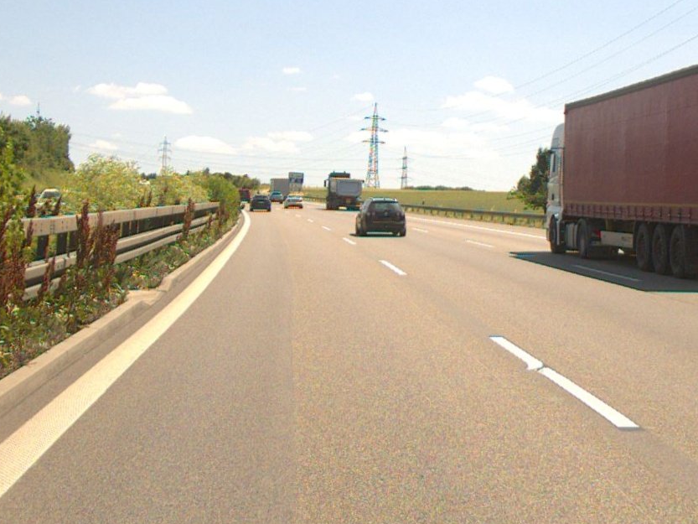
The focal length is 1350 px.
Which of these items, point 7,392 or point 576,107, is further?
point 576,107

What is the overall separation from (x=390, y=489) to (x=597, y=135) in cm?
2783

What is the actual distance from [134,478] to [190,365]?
16.1 feet

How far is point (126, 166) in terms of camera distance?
3173 centimetres

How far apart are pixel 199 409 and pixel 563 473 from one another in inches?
123

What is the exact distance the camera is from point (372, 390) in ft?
36.5

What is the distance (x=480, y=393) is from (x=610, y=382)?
1392 mm

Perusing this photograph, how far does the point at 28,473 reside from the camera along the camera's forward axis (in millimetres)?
7661

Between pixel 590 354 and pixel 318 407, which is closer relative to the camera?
pixel 318 407

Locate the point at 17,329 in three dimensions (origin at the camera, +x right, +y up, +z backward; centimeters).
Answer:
(-262, -51, -1075)

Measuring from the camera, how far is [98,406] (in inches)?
395

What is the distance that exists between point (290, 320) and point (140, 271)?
5948mm

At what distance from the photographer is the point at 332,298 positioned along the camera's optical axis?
20955mm

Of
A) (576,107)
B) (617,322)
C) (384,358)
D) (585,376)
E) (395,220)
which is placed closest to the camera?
(585,376)

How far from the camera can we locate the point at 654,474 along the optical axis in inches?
308

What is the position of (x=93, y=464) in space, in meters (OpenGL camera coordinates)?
(-1.50, -1.12, -8.00)

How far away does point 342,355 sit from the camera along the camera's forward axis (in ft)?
44.8

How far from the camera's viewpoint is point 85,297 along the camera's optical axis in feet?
46.7

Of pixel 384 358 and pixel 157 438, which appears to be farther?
pixel 384 358

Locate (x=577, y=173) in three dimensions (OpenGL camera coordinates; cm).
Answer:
(616, 225, -3632)

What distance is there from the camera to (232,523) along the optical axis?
21.3ft

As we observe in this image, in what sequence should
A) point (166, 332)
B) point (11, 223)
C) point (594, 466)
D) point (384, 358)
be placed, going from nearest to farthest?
point (594, 466) → point (11, 223) → point (384, 358) → point (166, 332)

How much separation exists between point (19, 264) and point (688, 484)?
5903mm
